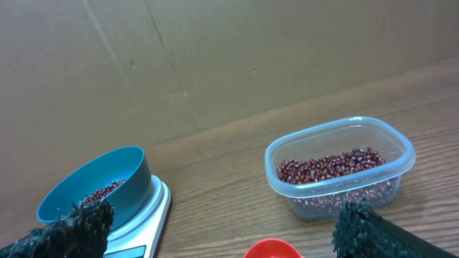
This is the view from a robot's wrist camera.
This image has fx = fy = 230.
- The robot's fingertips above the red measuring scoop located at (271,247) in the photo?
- Yes.
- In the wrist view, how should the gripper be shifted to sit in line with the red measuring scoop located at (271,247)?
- 4.6 centimeters to the right, 14.6 centimeters down.
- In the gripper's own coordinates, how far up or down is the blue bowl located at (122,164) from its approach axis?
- 17.6 centimeters down.
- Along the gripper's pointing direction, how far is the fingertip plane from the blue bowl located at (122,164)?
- 30.0 centimeters.
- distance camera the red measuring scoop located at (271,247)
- 24.5 centimeters.
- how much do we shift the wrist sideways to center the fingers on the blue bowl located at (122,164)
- 20.3 centimeters to the left.
